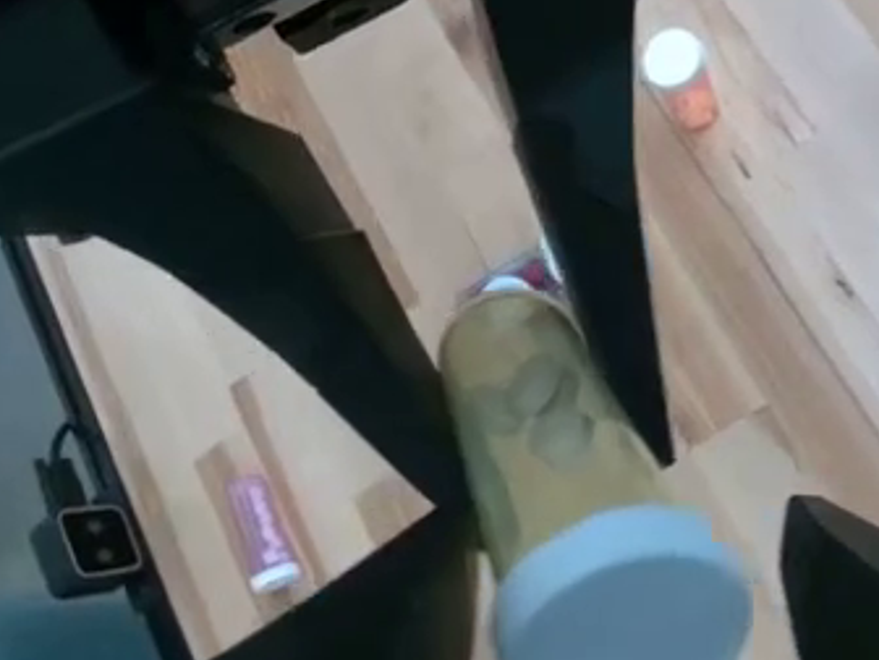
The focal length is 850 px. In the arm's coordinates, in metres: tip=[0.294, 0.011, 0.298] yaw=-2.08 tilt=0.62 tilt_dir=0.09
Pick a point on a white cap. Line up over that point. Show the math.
White cap: at (623, 608)
Where the gripper would land: (633, 535)
Error right in the picture ≈ 0.005 m
Error up in the picture ≈ -0.007 m
Picture right, in the arm's axes = (cos(yaw), sin(yaw)) = (cos(-2.08), sin(-2.08)) = (-0.487, -0.873)
Picture up, in the arm's axes = (-sin(yaw), cos(yaw)) = (0.873, -0.487)
Move = error right · picture right + error up · picture up = 0.005 · (-0.487, -0.873) + (-0.007) · (0.873, -0.487) = (-0.009, -0.001) m
Goal = tip + move = (0.294, 0.011) + (-0.009, -0.001) = (0.285, 0.010) m
Distance to move = √((-0.009)² + (-0.001)²) = 0.009 m
Lined up already (within 0.02 m)? 0.009 < 0.02, so yes
